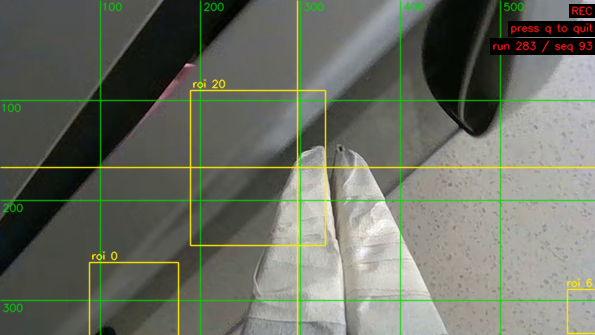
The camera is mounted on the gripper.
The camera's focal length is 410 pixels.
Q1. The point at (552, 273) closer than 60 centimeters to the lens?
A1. yes

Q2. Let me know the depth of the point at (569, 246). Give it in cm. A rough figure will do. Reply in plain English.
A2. Estimated at 32 centimeters.

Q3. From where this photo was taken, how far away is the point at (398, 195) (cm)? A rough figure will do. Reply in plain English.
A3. Somewhere near 37 centimeters.

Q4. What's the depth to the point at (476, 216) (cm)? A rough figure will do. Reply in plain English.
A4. I'd estimate 35 centimeters.

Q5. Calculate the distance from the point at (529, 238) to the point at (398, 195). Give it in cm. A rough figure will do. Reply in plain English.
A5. Estimated: 11 centimeters.

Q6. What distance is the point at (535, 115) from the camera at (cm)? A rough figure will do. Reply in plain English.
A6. Around 34 centimeters.

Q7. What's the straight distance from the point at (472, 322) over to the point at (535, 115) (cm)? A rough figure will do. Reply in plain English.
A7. That's roughly 18 centimeters.

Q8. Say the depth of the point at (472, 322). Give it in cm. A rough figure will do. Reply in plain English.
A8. I'd say 34 centimeters.

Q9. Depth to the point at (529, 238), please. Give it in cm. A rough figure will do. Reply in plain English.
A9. Depth: 33 centimeters.

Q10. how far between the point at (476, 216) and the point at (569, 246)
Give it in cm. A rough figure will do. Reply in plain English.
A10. I get 7 centimeters.

